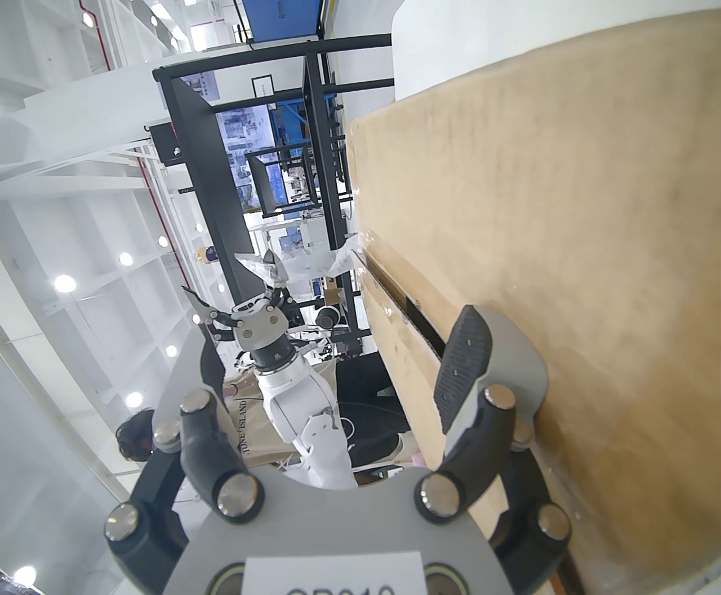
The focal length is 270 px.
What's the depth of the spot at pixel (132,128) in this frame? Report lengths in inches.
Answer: 122.1
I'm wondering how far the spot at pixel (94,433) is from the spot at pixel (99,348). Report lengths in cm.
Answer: 114.4
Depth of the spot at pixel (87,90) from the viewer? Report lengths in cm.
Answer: 283.5
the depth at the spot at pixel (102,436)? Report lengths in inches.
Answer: 135.8
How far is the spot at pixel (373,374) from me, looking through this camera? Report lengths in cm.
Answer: 91.1
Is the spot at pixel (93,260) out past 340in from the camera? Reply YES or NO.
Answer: NO
